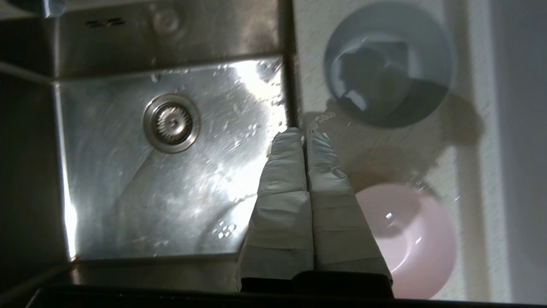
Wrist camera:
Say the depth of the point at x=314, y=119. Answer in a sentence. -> Relative to the camera, the point at x=314, y=119 sits at a depth of 30.6 cm.
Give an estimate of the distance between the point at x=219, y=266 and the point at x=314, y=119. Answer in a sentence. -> The segment joining the point at x=219, y=266 and the point at x=314, y=119 has a length of 34.6 cm.
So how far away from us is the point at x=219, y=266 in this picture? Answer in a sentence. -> The distance from the camera to the point at x=219, y=266 is 50.4 cm.
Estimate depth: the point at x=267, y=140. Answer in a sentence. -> The camera's distance to the point at x=267, y=140 comes out to 51.0 cm.
